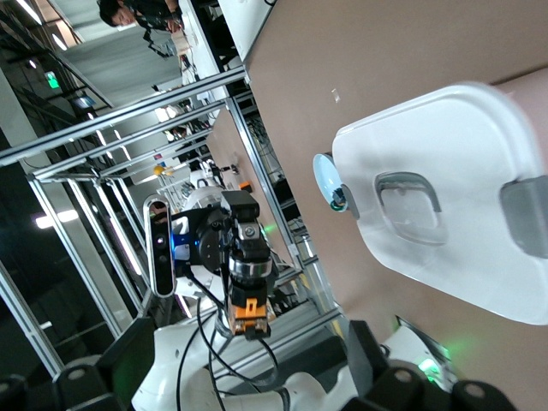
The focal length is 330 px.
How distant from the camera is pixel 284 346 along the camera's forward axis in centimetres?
152.0

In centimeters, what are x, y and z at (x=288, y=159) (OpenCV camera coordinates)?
(4.8, -19.1, 134.1)

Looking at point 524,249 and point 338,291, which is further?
point 338,291

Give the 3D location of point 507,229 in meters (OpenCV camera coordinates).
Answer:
(0.201, 0.019, 0.285)

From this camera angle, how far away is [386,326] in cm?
109.6

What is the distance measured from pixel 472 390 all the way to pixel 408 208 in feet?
1.119

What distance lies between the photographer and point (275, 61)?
1.023m

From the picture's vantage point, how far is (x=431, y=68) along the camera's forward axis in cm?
48.3

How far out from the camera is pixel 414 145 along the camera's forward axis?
0.352m

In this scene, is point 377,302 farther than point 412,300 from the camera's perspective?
Yes

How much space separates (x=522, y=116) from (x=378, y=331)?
43.38 inches

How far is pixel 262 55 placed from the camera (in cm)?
110.6

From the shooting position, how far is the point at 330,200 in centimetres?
104.2

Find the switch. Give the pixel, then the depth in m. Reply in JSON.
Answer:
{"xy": [249, 312], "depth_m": 0.297}

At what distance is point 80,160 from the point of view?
1.924 meters

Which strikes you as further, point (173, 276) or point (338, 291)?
point (338, 291)

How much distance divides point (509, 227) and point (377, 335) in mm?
1051

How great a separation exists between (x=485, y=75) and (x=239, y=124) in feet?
5.754
